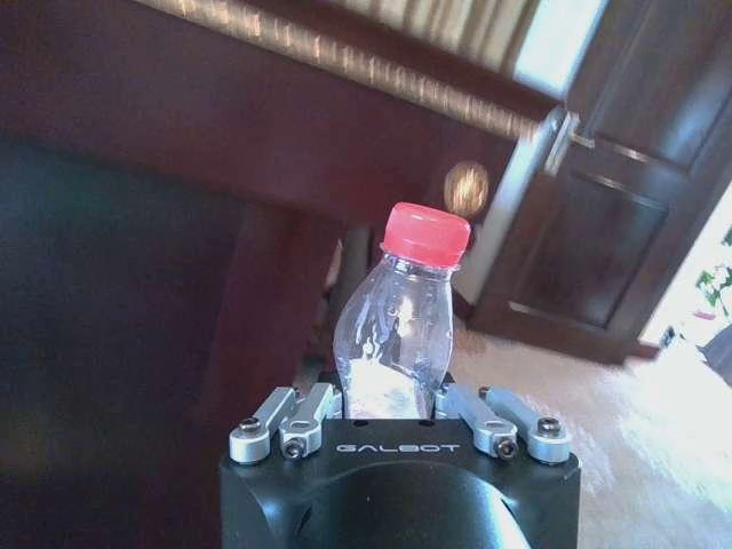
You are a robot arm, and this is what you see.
Q1. Camera distance of the spot at (677, 136) (metres)? Number only.
A1. 1.68

Q2. please estimate depth for the spot at (580, 100)
(in metres) Number only.
A2. 1.58

Q3. So how far away from us is the spot at (454, 204) in this picture (metres)? Number only.
A3. 0.44

Q4. From this vantage point, how far off is the spot at (480, 309) (metres)? Number only.
A4. 1.90

Q5. Compute the depth of the spot at (531, 311) in camera coordinates. (in metres) Number only.
A5. 1.92

